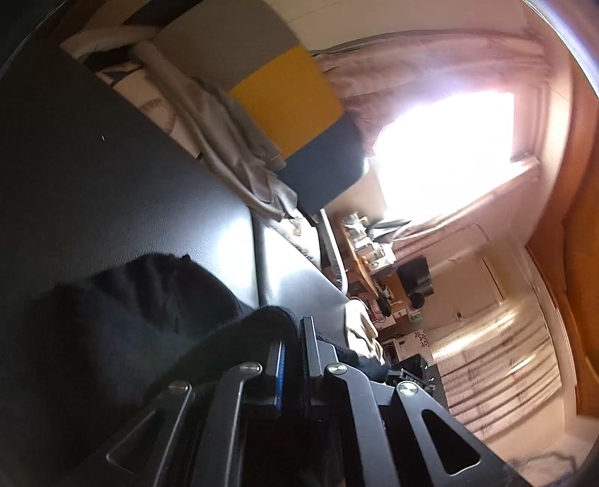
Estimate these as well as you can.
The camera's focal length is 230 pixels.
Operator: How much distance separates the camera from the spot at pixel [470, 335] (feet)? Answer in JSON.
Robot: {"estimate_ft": 7.7}
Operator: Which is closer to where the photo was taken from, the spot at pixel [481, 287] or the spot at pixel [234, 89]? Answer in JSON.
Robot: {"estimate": "spot at pixel [234, 89]"}
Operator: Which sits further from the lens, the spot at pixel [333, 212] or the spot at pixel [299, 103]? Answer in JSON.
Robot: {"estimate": "spot at pixel [333, 212]"}
